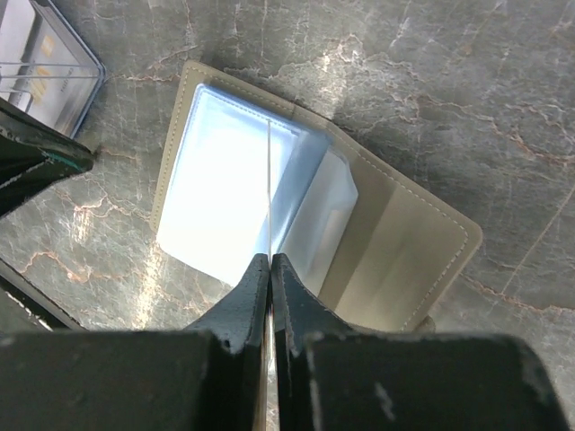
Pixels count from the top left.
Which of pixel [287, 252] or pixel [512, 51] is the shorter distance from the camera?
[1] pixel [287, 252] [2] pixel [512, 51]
2
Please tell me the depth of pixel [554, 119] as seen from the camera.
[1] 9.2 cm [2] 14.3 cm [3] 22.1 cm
2
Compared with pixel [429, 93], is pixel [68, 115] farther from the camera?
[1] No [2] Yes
2
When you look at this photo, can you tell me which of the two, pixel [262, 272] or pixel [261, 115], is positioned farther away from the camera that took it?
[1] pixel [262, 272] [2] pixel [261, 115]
2
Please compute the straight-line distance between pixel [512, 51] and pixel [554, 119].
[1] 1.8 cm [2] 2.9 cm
2
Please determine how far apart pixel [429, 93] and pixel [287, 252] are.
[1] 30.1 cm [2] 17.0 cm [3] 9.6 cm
3
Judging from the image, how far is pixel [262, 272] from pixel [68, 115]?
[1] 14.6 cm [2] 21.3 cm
2
